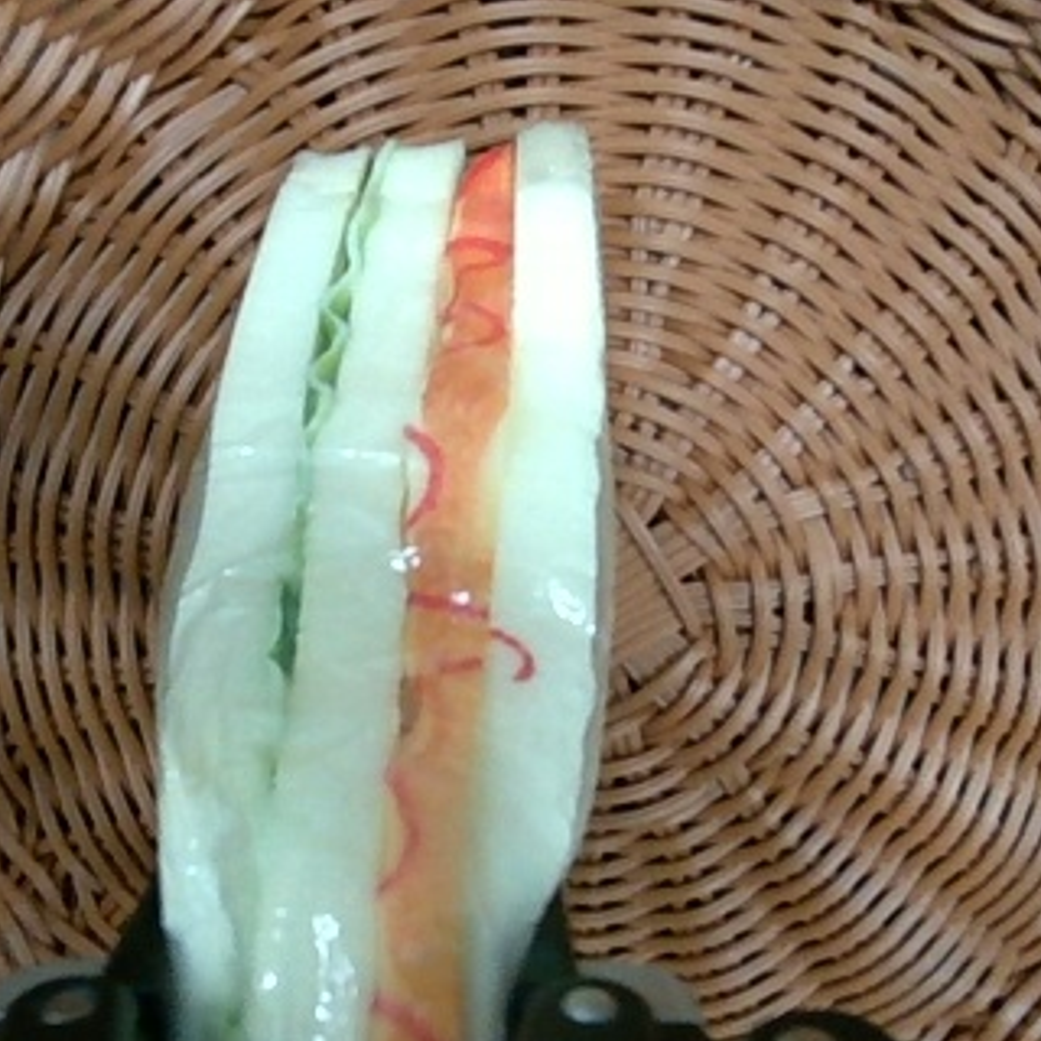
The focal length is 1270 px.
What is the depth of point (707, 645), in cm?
22.1
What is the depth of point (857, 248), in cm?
20.7
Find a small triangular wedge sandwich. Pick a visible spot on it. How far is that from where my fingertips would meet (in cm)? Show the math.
Where the fingertips would meet: at (367, 906), depth ≈ 16.3 cm
Small triangular wedge sandwich: at (392, 684), depth ≈ 13.8 cm
Ahead = object depth - fingertip depth = 13.8 - 16.3 = -2.5 cm
Right of the fingertips ≈ 0.5 cm
Down from the fingertips ≈ -3.2 cm
Total distance = √(ahead² + right² + down²) = √((-2.5)² + 0.5² + (-3.2)²) = 4.1 cm
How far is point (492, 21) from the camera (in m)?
0.205
